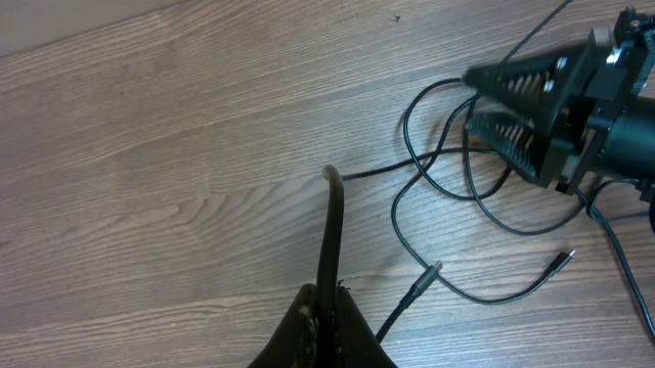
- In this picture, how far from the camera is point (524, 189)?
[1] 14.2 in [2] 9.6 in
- 1
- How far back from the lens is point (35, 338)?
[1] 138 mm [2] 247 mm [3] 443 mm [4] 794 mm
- 3
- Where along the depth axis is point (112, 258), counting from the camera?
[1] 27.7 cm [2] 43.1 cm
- 2
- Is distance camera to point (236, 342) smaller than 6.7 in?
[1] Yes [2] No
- 2
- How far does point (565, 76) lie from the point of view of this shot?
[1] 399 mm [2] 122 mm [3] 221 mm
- 3
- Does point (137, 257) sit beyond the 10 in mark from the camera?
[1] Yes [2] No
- 1
